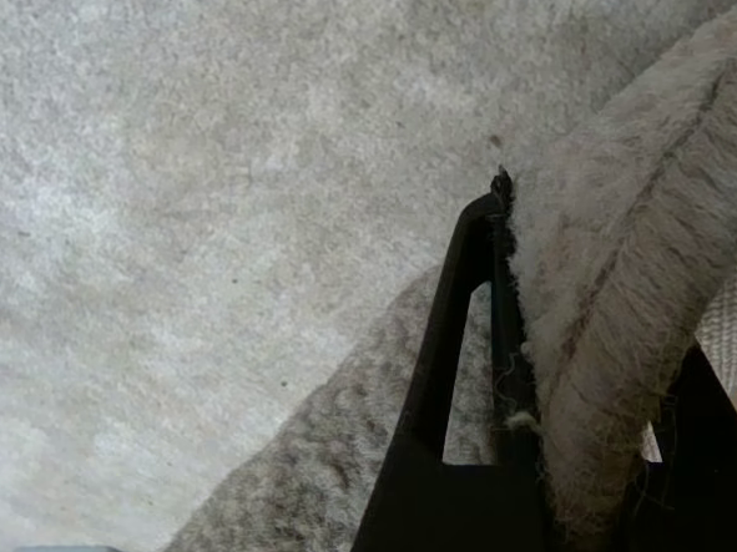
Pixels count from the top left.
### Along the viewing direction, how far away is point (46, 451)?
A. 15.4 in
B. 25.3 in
B.

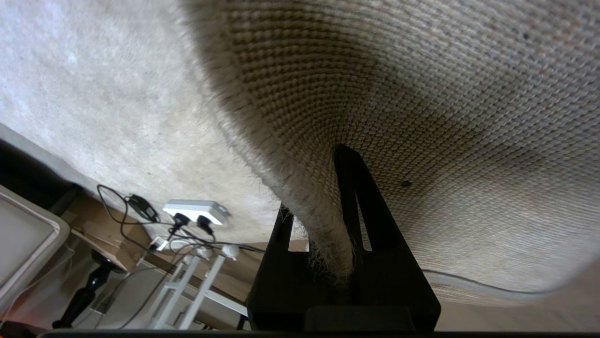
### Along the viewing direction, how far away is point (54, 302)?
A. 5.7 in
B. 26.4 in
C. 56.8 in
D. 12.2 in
C.

